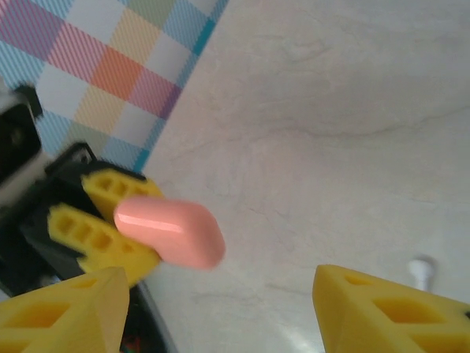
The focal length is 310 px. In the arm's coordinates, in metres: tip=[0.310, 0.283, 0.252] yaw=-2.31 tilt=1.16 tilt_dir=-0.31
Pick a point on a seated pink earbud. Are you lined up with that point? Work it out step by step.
Seated pink earbud: at (180, 229)
Where the gripper would land if it went straight down: (435, 318)
Error right in the picture ≈ -0.041 m
Error up in the picture ≈ 0.030 m
Picture right, in the arm's axes = (cos(yaw), sin(yaw)) = (cos(-2.31), sin(-2.31)) = (-0.674, -0.739)
Picture up, in the arm's axes = (-sin(yaw), cos(yaw)) = (0.739, -0.674)
Move = error right · picture right + error up · picture up = -0.041 · (-0.674, -0.739) + 0.030 · (0.739, -0.674) = (0.050, 0.010) m
New position = tip + move = (0.310, 0.283) + (0.050, 0.010) = (0.360, 0.293) m
Distance to move = √(0.050² + 0.010²) = 0.051 m
Lined up (within 0.02 m)? 0.051 ≥ 0.02, so no
